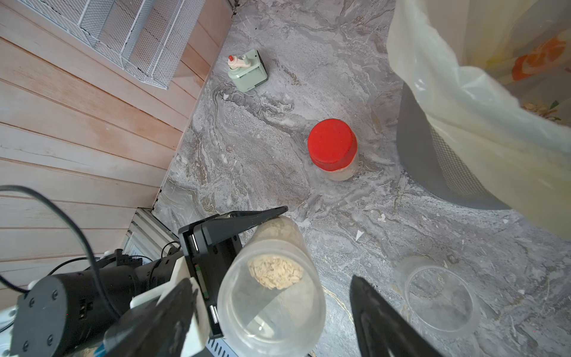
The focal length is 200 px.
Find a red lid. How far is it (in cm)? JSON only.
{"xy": [332, 142], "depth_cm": 28.6}
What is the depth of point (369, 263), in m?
0.351
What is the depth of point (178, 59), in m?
0.487
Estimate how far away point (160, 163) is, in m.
0.674
